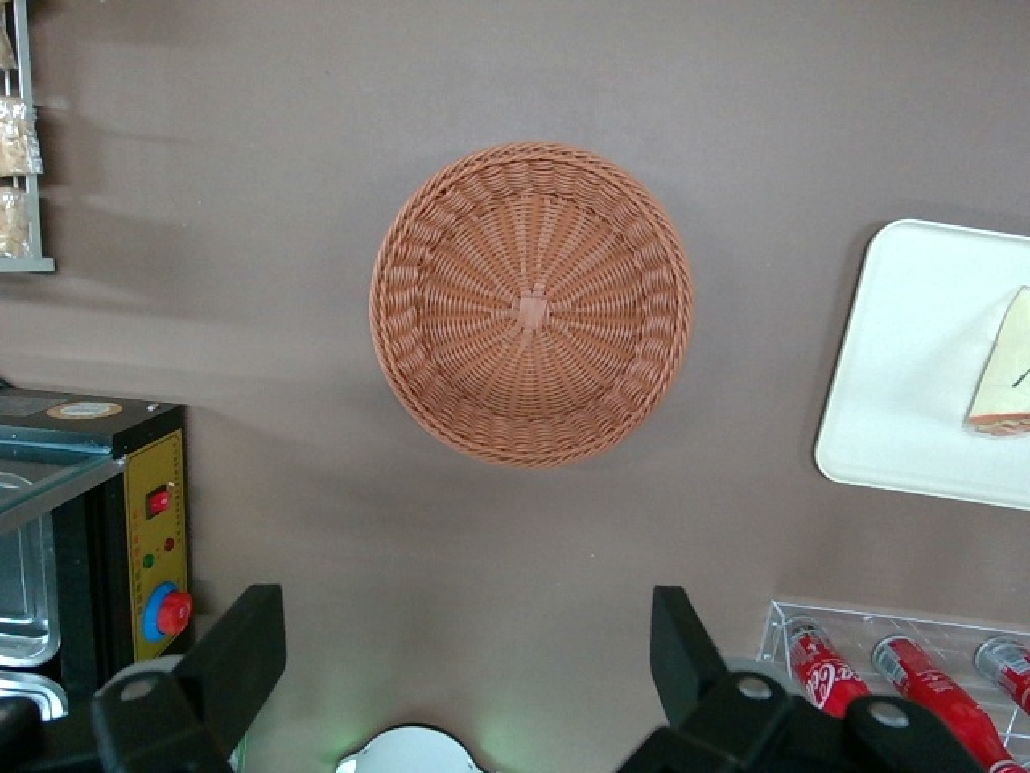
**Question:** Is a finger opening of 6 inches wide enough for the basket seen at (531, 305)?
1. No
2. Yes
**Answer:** 1

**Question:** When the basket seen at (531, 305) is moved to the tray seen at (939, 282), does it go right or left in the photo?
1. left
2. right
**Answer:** 2

